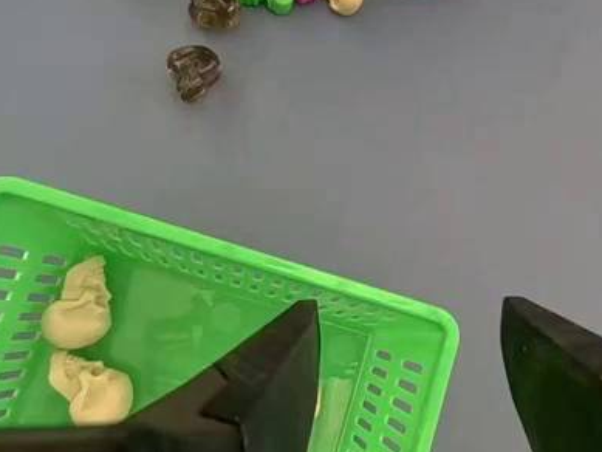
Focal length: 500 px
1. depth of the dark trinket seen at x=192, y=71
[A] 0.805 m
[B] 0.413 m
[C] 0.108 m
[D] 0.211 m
D
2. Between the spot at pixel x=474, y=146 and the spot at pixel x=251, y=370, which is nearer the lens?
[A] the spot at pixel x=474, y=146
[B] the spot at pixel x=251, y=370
B
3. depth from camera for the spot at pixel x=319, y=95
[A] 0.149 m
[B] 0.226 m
B
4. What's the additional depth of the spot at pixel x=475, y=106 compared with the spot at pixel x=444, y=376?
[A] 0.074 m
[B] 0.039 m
A
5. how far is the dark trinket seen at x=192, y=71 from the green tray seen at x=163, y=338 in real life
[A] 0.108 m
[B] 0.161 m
A
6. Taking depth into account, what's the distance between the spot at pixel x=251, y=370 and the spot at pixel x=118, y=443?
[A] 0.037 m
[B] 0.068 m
A
